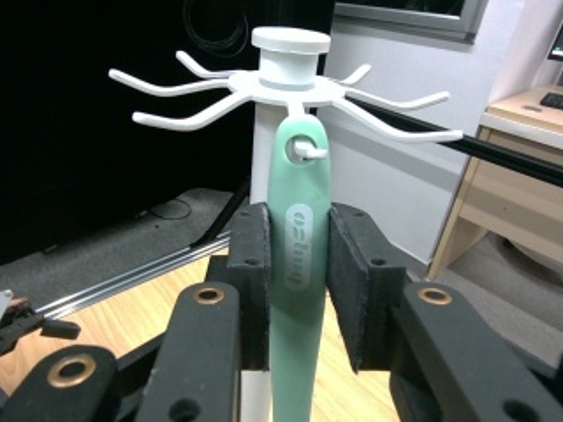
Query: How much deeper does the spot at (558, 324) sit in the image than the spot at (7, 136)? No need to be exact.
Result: About 1 foot further away.
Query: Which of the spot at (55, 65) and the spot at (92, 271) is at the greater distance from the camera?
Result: My answer is the spot at (92, 271).
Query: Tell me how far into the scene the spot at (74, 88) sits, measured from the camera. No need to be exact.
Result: 4 feet, roughly.
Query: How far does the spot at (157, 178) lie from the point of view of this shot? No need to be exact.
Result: I'd estimate 5 feet.
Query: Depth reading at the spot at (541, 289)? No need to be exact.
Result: It's about 5 feet away.
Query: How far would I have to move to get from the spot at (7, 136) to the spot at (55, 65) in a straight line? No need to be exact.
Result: 1 foot
